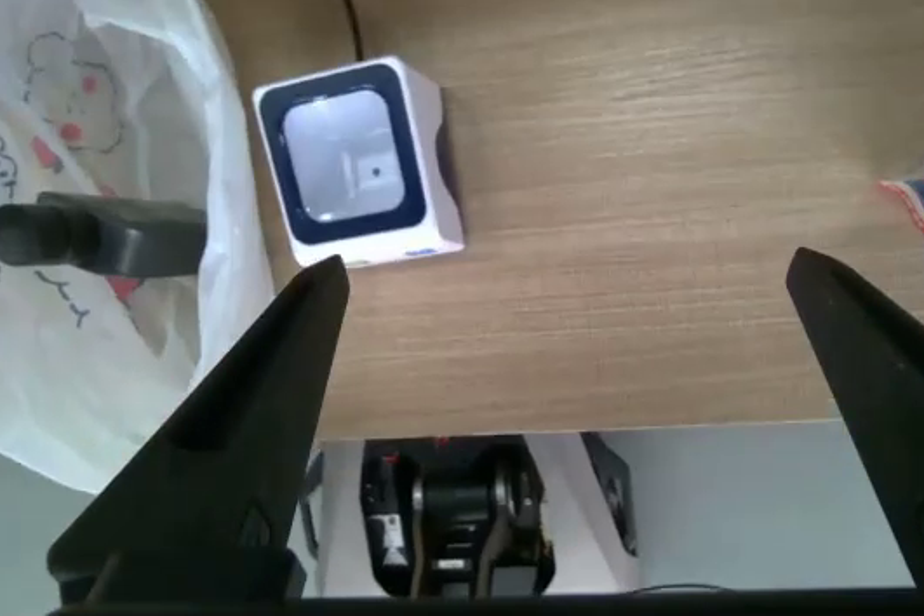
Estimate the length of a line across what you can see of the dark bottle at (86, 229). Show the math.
Physical size: about 4.2 cm
Opposite edges: (83, 268), (89, 196)
Apparent size = sqrt((89 - 83)^2 + (268 - 196)^2) = 72 px
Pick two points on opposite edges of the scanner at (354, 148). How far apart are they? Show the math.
Physical size: about 10.9 cm
Opposite edges: (341, 66), (374, 263)
Apparent size = sqrt((374 - 341)^2 + (263 - 66)^2) = 200 px
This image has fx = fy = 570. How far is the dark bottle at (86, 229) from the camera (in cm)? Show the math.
Depth = focal length * physical size / apparent size = 570 * 4.2 / 72 = 33.2 cm
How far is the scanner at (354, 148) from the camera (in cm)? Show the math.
Depth = focal length * physical size / apparent size = 570 * 10.9 / 200 = 31.1 cm
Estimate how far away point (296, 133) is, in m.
0.314
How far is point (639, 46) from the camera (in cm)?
34.5
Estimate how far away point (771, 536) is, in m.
1.140
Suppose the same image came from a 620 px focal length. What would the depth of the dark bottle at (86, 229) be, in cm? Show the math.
Depth = focal length * physical size / apparent size = 620 * 4.2 / 72 = 36.2 cm
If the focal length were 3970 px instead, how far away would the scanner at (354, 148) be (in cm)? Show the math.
Depth = focal length * physical size / apparent size = 3970 * 10.9 / 200 = 216.4 cm
